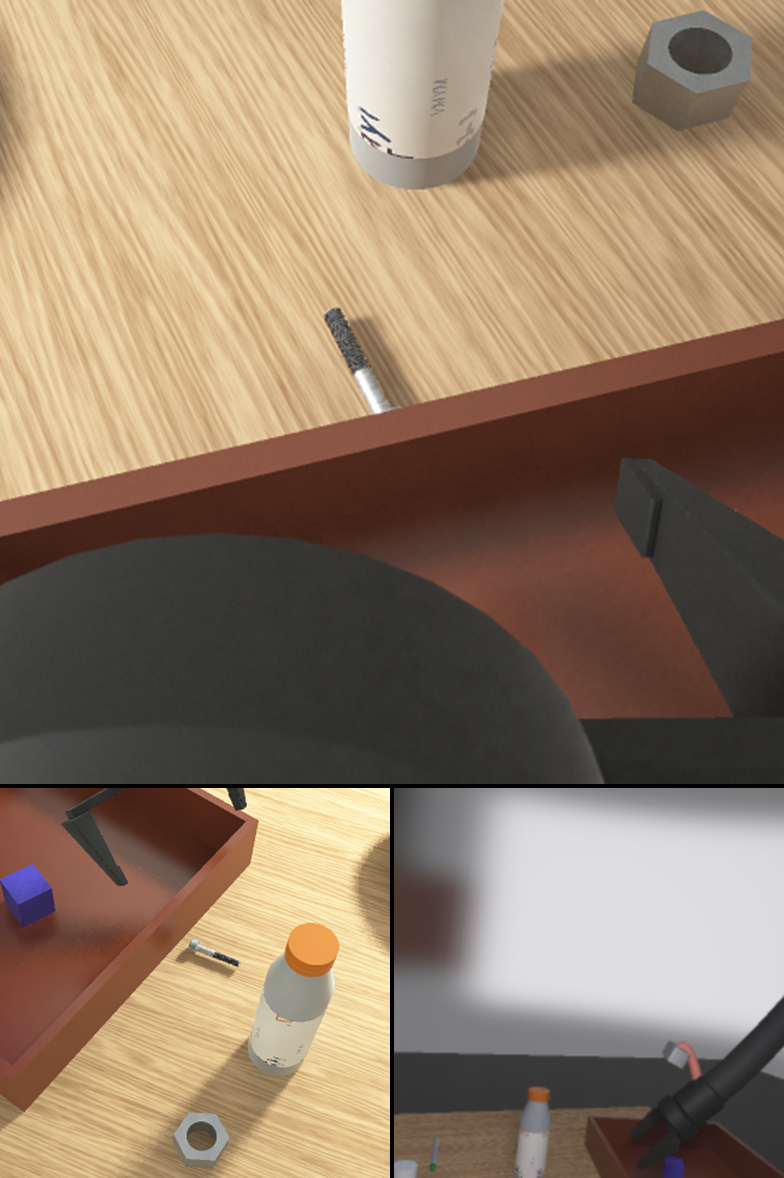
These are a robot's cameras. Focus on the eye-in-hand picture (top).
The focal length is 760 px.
If I'm looking through this camera, how far away is the bolt located at (356, 361)?
Answer: In camera coordinates, the bolt located at (356, 361) has a depth of 8.4 inches.
What is the distance between the camera and the nut located at (698, 55)?
Answer: Relative to the camera, the nut located at (698, 55) sits at a depth of 10.3 inches.
From where this photo was taken, how far away is pixel (207, 252)?
Answer: The camera is separated from pixel (207, 252) by 9.3 inches.
